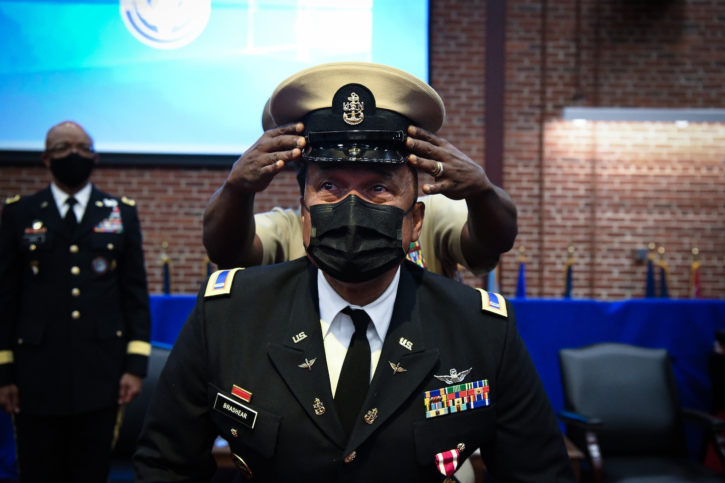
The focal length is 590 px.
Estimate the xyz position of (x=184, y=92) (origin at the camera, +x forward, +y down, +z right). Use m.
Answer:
(5.53, -1.39, -1.66)

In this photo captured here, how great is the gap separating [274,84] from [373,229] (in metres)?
4.63

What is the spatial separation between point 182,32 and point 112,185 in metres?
1.77

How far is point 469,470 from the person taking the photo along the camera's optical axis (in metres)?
1.58

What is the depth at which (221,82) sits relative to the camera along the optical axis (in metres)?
5.51

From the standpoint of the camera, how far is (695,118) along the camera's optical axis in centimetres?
544

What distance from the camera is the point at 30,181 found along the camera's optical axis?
598 centimetres

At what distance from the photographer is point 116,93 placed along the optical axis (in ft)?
18.1

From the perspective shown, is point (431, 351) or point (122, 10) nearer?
point (431, 351)

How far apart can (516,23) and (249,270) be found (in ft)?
19.3

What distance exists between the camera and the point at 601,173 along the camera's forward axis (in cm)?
649

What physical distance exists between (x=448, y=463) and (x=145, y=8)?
5.12 meters

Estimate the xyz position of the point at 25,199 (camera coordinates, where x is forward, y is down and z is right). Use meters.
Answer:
(2.85, -0.20, -1.62)

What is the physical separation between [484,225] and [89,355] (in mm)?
2142

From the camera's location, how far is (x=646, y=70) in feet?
21.3

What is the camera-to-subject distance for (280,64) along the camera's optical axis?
5.43m

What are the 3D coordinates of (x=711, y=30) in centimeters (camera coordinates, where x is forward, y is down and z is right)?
(653, -232, 384)

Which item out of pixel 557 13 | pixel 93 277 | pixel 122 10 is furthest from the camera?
pixel 557 13

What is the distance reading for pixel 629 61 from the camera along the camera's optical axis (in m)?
6.46

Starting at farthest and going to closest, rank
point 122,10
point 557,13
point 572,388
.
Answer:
1. point 557,13
2. point 122,10
3. point 572,388

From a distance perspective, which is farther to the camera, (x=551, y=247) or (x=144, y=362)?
(x=551, y=247)

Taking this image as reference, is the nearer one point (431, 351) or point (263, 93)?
point (431, 351)

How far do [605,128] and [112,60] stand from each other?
16.7ft
